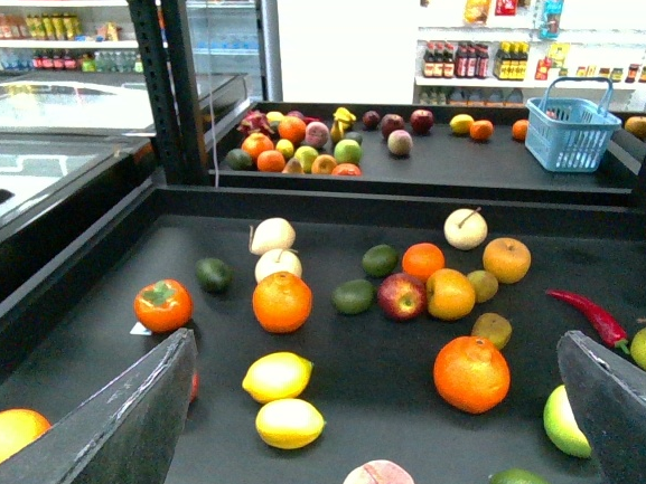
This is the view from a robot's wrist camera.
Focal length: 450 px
Q1. What's the depth of the spot at (512,250) in this frame? Tell me briefly.
A1. Estimated at 83.4 cm.

Q2. Is it the case that the spot at (190,292) is closer to the camera than the lemon at (278,376)? (Y/N)
A2. N

Q3. depth of the spot at (21,342)
Tell me briefly.
A3. Approximately 68.0 cm.

Q4. Along the viewing direction, how far away is the spot at (27,305)? Tell me briefly.
A4. Approximately 69.7 cm.

Q5. Of the two, the spot at (475,446) and the spot at (295,105), which one is farther back? Tell me briefly.
A5. It would be the spot at (295,105).

Q6. Work out how far the spot at (420,153) is from the camera's viewpoint. Tell me briefly.
A6. The camera is 153.5 cm from the spot at (420,153).

Q7. Judging from the image, how far is the spot at (21,342) from the lemon at (278,376)? Tell me briefly.
A7. 40.7 cm or so.

